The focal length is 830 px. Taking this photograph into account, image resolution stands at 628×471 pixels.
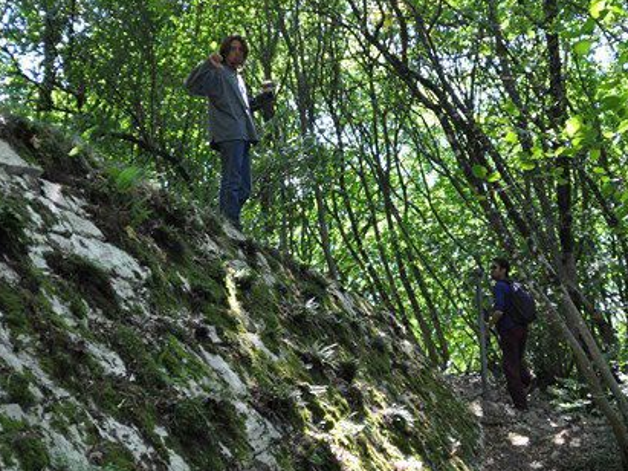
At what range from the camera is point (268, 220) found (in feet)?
40.9

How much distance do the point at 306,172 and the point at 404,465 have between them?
18.5ft

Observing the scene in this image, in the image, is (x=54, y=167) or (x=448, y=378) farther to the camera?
(x=448, y=378)

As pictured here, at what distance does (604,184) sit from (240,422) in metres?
2.69

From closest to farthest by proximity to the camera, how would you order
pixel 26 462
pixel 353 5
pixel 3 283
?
1. pixel 26 462
2. pixel 3 283
3. pixel 353 5

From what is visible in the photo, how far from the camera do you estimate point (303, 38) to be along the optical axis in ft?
49.2

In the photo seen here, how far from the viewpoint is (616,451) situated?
875cm

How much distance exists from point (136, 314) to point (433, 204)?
1572 cm

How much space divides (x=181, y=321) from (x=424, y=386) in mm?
5261

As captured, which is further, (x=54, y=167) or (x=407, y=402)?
(x=407, y=402)

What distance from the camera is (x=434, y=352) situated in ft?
58.9

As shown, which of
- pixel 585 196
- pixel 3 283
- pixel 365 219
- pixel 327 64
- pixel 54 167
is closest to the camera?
pixel 3 283

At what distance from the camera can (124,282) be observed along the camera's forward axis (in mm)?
5177

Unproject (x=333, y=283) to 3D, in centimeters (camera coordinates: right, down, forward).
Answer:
(25, 60, 1039)

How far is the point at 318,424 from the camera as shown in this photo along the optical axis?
226 inches

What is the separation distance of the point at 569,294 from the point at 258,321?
359cm

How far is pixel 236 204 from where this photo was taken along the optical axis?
879 cm

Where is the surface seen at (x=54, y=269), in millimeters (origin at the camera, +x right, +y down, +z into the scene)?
(-1420, 185, 4580)

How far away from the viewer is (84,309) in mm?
4503

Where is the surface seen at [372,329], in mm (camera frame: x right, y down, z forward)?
(707, 1132, 10057)

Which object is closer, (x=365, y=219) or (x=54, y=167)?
(x=54, y=167)

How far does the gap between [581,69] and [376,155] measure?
15.1 feet

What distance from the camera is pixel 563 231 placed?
1284cm
